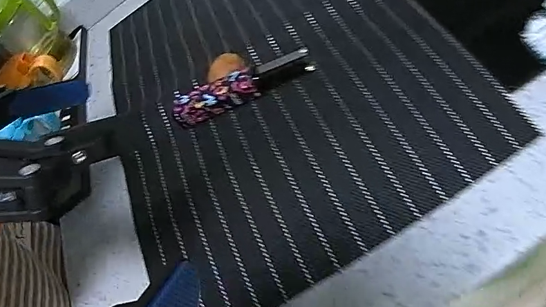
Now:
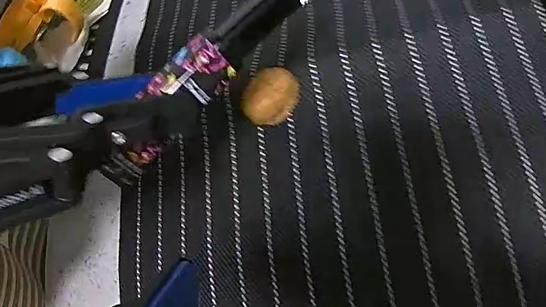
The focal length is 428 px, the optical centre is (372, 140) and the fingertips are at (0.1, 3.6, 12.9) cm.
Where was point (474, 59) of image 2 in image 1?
[350, 14]
